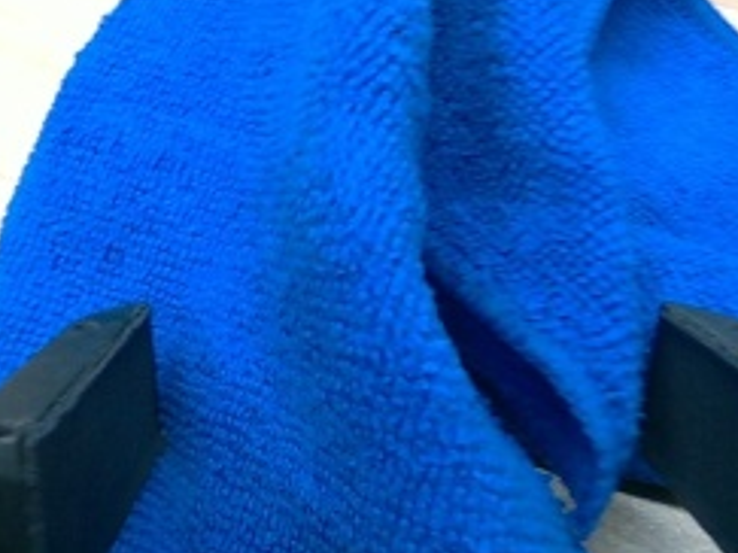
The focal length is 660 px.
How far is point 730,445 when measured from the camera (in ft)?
0.249

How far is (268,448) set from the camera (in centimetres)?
10.0

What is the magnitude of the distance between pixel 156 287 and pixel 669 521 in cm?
9.3

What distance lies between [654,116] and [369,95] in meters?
0.091

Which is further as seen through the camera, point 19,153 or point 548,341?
point 19,153

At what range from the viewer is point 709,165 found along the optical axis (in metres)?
0.138

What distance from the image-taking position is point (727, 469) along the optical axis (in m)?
0.076

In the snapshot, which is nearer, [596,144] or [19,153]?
[596,144]

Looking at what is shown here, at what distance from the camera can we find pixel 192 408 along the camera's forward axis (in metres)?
0.092

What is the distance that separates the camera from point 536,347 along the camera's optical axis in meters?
0.089

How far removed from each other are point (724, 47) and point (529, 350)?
0.112m

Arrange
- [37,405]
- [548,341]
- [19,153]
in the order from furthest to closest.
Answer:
[19,153]
[548,341]
[37,405]

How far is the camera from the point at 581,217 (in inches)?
3.66

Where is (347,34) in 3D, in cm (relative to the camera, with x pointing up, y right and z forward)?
(3.1, -0.3, 8.6)

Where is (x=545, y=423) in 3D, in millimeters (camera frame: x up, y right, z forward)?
(-20, 24, 92)

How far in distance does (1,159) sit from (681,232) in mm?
149

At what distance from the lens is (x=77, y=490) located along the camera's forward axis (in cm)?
6.5

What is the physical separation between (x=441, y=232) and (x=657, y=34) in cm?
9.6

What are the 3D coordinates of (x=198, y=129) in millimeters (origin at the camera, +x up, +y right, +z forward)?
(26, -30, 115)

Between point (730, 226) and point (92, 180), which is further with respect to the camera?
point (730, 226)

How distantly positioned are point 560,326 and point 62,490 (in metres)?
0.064

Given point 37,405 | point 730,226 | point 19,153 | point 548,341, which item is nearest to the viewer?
point 37,405

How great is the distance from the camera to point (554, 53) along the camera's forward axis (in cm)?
9.5
